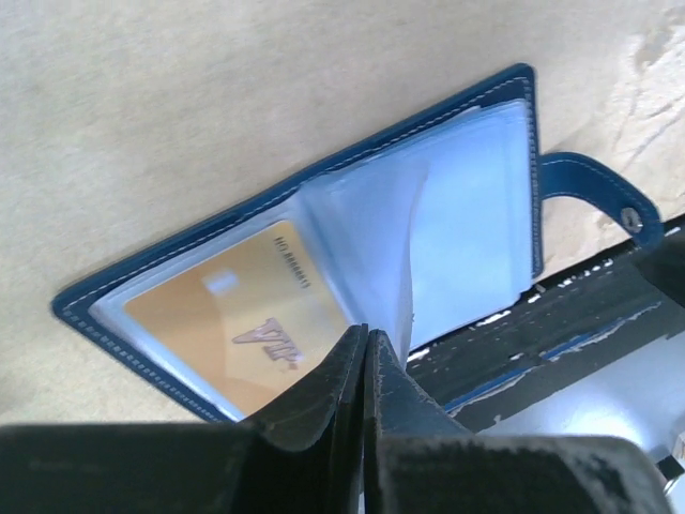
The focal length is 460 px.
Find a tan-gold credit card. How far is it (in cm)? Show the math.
Location: (244, 315)
Edges: (183, 360), (323, 279)
Size in pixels = √((323 - 183)² + (360 - 279)²) = 162 px
Real size ≈ 5.4 cm
Distance = focal length · real size / size in pixels = 460 · 5.4 / 162 = 15.3 cm
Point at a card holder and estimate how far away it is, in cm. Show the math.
Location: (386, 241)
Edges: (140, 374), (582, 155)
Size in pixels = √((582 - 140)² + (374 - 155)²) = 493 px
Real size ≈ 17.3 cm
Distance = focal length · real size / size in pixels = 460 · 17.3 / 493 = 16.1 cm
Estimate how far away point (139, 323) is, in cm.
13.7
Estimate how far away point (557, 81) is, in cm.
15.4
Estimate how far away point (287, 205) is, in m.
0.135
